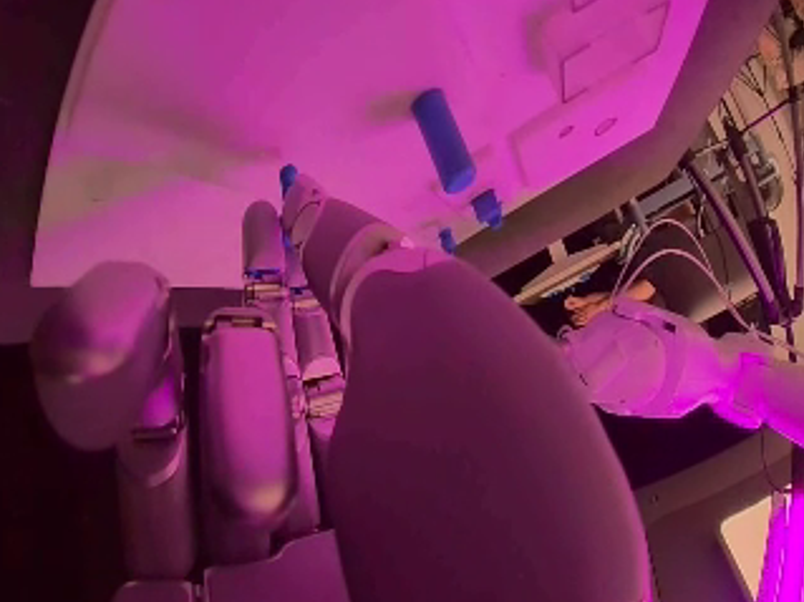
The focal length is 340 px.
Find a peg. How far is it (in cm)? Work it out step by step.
Location: (447, 137)
Edges: (424, 94), (464, 189)
Size in the image = sqrt((464 - 424)^2 + (189 - 94)^2) = 103 px
Physical size: about 4.2 cm
Distance from the camera = focal length * physical size / size in the image = 340 * 4.2 / 103 = 13.9 cm
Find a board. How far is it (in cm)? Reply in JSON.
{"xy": [288, 54], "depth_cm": 11.0}
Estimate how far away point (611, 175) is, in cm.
39.8
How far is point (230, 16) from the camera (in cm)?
8.8
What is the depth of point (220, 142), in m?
0.135
